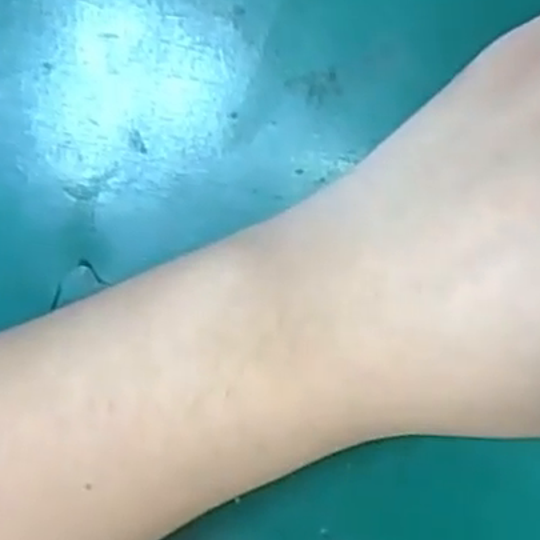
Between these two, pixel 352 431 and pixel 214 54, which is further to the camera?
pixel 214 54

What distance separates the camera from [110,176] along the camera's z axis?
10.60 inches

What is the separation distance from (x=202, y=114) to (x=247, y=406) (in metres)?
0.096

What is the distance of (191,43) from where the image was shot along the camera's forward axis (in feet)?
0.857

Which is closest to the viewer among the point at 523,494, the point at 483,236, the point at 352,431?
the point at 483,236

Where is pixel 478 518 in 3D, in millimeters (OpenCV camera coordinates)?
(59, 70, 255)

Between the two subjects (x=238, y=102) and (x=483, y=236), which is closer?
(x=483, y=236)

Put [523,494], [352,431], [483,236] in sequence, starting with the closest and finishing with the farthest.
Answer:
[483,236] < [352,431] < [523,494]

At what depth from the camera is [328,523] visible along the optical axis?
26.6 cm

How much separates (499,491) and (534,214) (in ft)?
0.345

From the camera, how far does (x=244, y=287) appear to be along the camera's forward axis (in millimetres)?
204

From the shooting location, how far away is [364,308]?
0.196 meters

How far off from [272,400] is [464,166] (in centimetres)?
6.7

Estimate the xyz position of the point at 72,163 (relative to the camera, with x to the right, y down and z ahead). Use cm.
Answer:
(-5.9, -3.2, 27.2)

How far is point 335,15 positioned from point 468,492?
0.140 m

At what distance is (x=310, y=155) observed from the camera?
0.257 metres

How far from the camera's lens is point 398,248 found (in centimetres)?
19.5

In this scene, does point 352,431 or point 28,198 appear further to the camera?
point 28,198

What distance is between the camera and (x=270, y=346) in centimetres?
20.1

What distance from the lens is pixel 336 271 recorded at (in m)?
0.200

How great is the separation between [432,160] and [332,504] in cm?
11.5

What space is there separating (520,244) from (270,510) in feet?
0.416

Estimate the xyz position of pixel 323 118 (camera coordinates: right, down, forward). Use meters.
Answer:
(0.015, -0.043, 0.255)
